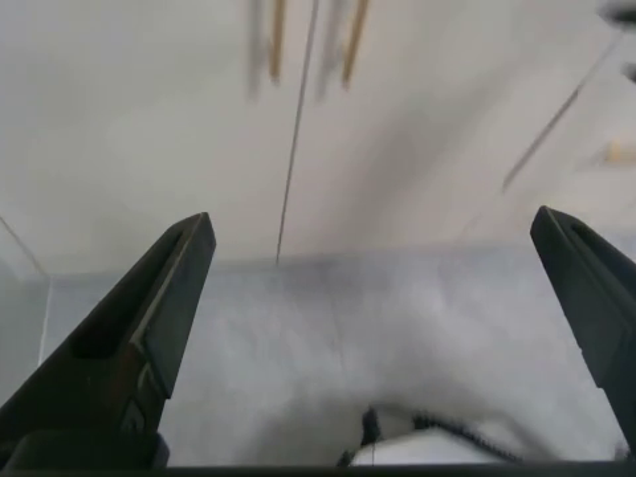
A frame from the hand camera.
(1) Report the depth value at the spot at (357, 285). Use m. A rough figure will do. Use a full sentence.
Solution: The image puts the spot at (357, 285) at a depth of 0.98 m.
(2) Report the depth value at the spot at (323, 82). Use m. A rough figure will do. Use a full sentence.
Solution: The camera sees the spot at (323, 82) at a depth of 0.52 m.
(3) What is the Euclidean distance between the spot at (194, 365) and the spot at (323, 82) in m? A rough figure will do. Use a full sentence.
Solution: The direct distance between the spot at (194, 365) and the spot at (323, 82) works out to 0.59 m.
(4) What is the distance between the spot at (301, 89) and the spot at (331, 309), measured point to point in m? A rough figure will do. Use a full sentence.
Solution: The spot at (331, 309) lies at a distance from the spot at (301, 89) of about 0.54 m.
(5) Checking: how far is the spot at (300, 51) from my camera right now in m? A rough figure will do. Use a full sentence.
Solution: The spot at (300, 51) appears at a camera distance of 0.48 m.
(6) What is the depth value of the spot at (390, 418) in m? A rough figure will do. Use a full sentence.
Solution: In camera coordinates, the spot at (390, 418) has a depth of 0.85 m.
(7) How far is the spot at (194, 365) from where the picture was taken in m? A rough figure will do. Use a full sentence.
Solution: The distance between the lens and the spot at (194, 365) is 0.84 m.
